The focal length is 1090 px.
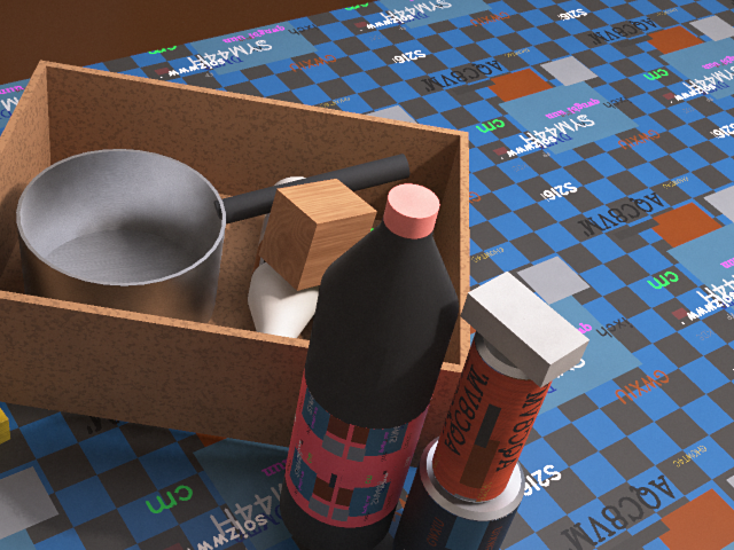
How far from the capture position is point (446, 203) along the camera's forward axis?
103.1cm

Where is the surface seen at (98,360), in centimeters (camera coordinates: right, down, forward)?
(-20.3, 6.4, 81.5)

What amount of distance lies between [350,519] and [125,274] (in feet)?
1.092

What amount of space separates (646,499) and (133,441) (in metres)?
0.416

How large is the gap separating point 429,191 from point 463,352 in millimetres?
210

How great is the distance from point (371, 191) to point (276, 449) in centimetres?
30.3

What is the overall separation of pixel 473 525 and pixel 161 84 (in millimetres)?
504

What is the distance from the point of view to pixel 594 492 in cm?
89.2

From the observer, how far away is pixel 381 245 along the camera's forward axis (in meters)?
0.638

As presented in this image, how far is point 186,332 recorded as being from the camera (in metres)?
0.788

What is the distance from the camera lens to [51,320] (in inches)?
31.03

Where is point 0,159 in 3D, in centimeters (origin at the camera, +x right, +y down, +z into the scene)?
(-30.2, -9.5, 88.9)

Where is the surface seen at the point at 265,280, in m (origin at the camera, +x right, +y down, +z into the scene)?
(-0.086, 0.004, 0.923)

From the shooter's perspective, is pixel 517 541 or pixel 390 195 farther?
pixel 517 541

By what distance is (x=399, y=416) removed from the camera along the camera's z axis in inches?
27.55

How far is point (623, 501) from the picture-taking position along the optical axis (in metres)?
0.890

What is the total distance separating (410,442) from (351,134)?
37.6 centimetres

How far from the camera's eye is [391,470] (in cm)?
74.5

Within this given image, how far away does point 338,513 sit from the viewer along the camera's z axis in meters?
0.770
